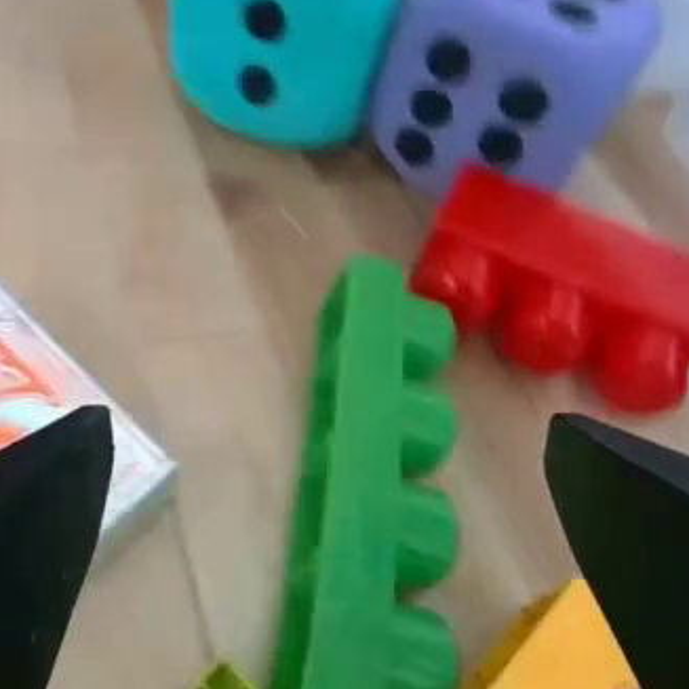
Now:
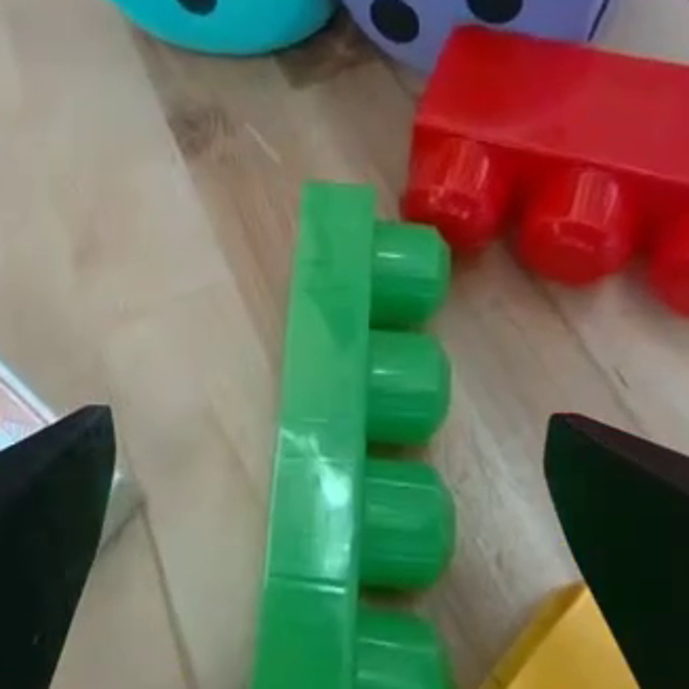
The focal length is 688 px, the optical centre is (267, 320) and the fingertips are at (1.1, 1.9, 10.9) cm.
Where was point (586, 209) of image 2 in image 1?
[561, 314]
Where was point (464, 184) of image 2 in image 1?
[471, 278]
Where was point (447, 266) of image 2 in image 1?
[454, 339]
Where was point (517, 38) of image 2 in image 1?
[512, 181]
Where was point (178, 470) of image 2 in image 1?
[208, 476]
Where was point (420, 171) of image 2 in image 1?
[438, 263]
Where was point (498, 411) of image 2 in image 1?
[478, 461]
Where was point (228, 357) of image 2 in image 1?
[256, 389]
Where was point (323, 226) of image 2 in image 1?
[362, 289]
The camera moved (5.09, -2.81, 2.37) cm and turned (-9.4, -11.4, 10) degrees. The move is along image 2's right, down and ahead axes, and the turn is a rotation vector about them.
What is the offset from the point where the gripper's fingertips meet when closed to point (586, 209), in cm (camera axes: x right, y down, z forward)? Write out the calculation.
Same point in image 1: (561, 314)
Lens distortion: small
Corrected for the turn = (561, 314) rotated by (9.4, 11.4, -10) degrees = (732, 121)
Shift in x = 732 - 586 = 146 px
Pixels from centre = 732 - 267 = 465 px
Depth = (focal length · move right - pixels from centre · move ahead) / shift = (688 · 5.09 - 465 · 2.37) / 146 = (3501.92 - 1102.05) / 146 = 2399.87 / 146 = 16.4 cm
Right of the camera = (x - centre x) · depth / focal length = (586 - 267) · 16.4 / 688 = 7.6 cm
Down from the camera = (y - centre y) · depth / focal length = (209 - 320) · 16.4 / 688 = -2.6 cm
Offset = (right, down, depth) - fingertips = (7.6, -2.6, 16.4) - (1.1, 1.9, 10.9) = (6.5, -4.5, 5.5) cm
Between the fingers? no
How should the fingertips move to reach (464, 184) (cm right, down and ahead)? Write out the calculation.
Same point in image 1: (471, 278)
Lens distortion: small
Corrected for the turn = (471, 278) rotated by (9.4, 11.4, -10) degrees = (617, 102)
Shift in x = 617 - 464 = 153 px
Pixels from centre = 617 - 267 = 350 px
Depth = (focal length · move right - pixels from centre · move ahead) / shift = (688 · 5.09 - 350 · 2.37) / 153 = (3501.92 - 829.5) / 153 = 2672.42 / 153 = 17.5 cm
Right of the camera = (x - centre x) · depth / focal length = (464 - 267) · 17.5 / 688 = 5.0 cm
Down from the camera = (y - centre y) · depth / focal length = (184 - 320) · 17.5 / 688 = -3.5 cm
Offset = (right, down, depth) - fingertips = (5.0, -3.5, 17.5) - (1.1, 1.9, 10.9) = (3.9, -5.4, 6.6) cm
Between the fingers? no
